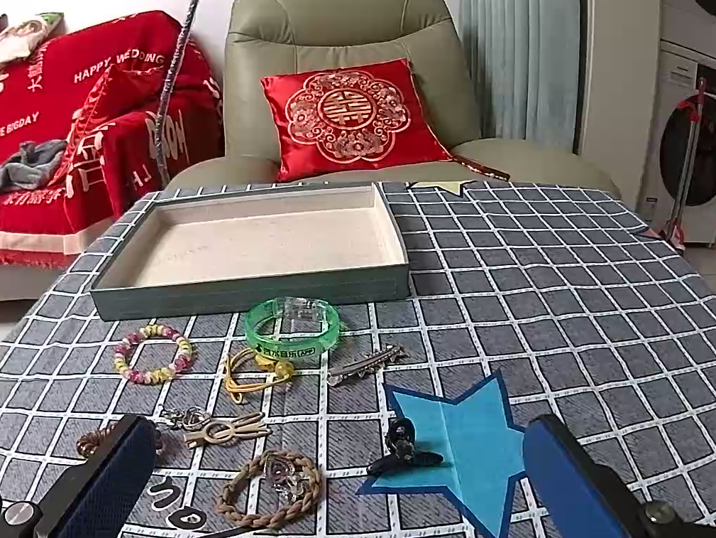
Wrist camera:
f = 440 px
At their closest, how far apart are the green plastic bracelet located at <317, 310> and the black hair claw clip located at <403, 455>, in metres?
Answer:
Approximately 0.09 meters
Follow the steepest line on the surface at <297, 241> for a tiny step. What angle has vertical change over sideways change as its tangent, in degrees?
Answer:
Approximately 1 degree
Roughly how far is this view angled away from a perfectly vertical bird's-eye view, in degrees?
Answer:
Approximately 59 degrees
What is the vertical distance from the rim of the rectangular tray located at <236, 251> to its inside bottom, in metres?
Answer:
Approximately 0.03 meters
